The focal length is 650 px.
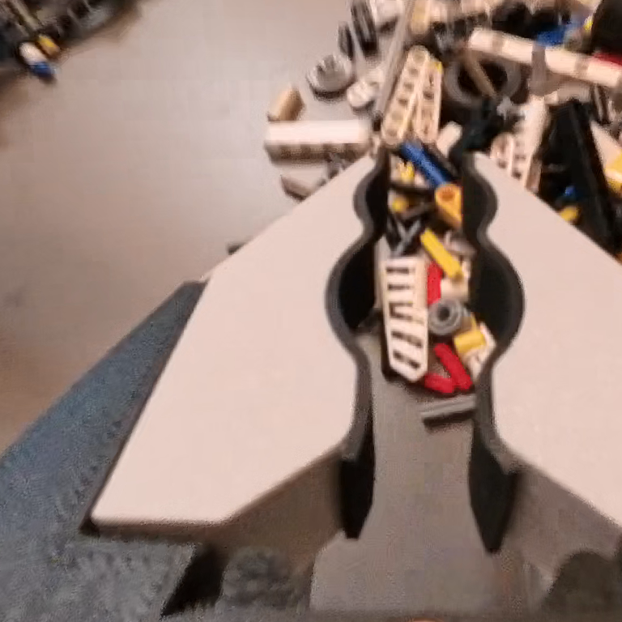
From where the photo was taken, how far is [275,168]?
0.779ft

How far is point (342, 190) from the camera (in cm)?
11.5

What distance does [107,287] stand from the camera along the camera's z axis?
0.768 feet

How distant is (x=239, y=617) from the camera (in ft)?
0.194

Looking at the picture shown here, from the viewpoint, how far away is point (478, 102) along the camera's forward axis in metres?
0.206

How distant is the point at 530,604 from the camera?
15.9 centimetres

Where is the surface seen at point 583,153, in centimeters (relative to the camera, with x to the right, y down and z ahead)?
(8.1, -4.7, 17.7)

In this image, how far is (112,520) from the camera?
7.2cm

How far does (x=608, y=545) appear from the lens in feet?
0.209

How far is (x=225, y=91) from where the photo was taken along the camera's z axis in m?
0.260
